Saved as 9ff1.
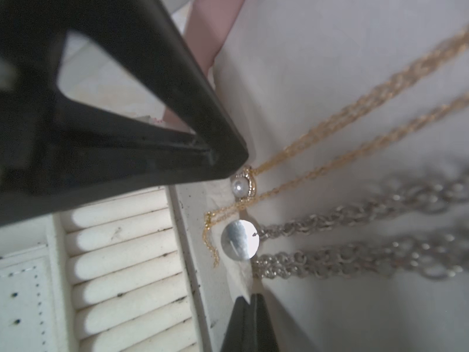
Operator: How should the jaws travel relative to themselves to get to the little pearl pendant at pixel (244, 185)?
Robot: left: 1 millimetre, up: 45 millimetres and forward: 25 millimetres
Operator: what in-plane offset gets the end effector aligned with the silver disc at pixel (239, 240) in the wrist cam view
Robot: left: 3 millimetres and up: 24 millimetres
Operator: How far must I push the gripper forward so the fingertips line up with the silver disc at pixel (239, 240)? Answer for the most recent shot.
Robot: 11 millimetres
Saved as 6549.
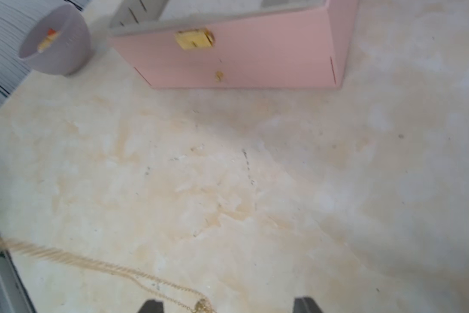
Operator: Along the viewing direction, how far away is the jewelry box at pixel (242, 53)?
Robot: 246 millimetres
